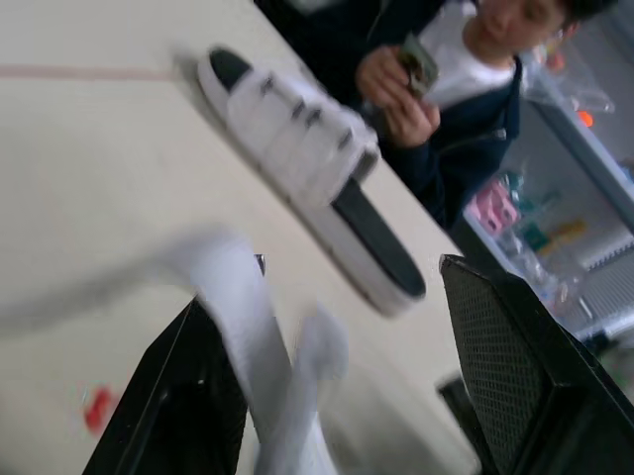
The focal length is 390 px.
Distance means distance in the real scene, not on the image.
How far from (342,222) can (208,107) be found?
13.6 centimetres

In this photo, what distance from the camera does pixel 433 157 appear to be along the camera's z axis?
80.0 cm

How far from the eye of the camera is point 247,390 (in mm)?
70

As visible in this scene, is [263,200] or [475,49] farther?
[475,49]

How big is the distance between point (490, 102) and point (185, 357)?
0.918 meters

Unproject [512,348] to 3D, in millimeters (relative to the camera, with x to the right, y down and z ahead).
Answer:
(34, 19, 67)

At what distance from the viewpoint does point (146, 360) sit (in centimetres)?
6.5

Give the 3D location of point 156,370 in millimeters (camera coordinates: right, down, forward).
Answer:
(-27, 22, 64)

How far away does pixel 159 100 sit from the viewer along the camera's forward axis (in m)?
0.257

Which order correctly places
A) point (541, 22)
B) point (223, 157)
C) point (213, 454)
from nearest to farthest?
point (213, 454) → point (223, 157) → point (541, 22)

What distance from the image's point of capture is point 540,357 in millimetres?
61

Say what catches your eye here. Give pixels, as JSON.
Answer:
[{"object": "white fabric strap", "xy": [248, 327]}]

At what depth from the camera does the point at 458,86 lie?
82.5 centimetres

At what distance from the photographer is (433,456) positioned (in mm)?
247

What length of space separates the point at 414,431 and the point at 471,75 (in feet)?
2.552

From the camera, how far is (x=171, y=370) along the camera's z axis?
0.208 ft

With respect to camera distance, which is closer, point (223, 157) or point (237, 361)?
point (237, 361)

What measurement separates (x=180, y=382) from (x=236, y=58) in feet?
1.035
